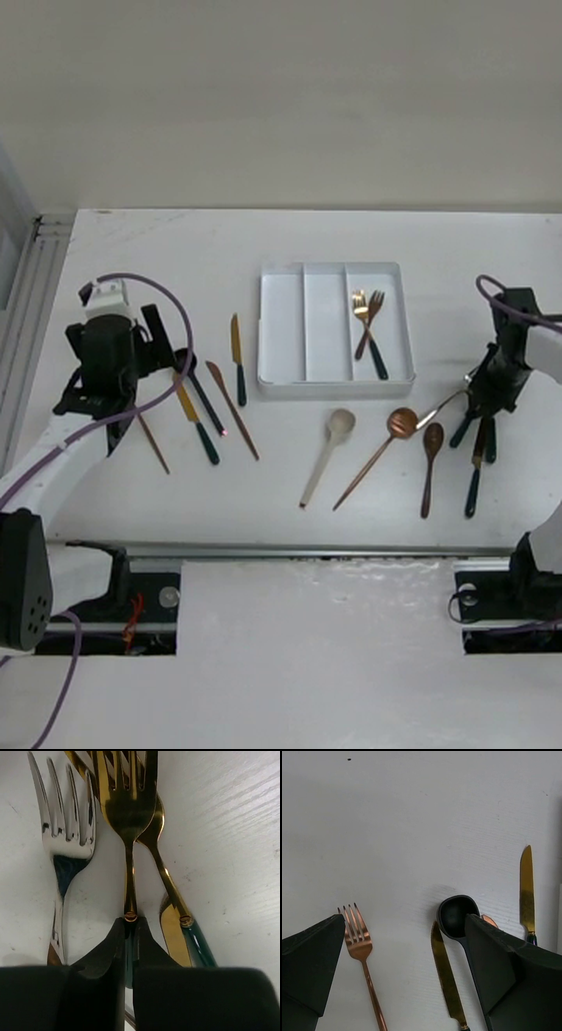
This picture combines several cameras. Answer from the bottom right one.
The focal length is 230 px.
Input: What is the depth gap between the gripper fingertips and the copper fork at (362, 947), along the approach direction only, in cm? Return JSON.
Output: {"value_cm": 3.0}
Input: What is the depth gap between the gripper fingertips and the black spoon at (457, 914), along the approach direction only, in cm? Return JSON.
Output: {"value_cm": 6.0}
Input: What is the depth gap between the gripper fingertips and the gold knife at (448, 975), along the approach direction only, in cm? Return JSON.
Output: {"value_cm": 0.7}
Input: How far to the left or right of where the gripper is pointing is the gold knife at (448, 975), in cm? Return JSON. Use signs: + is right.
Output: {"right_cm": 4.6}
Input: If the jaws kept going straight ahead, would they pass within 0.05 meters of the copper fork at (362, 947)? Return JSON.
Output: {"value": false}
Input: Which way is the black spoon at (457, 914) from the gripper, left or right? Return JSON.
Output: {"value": "right"}
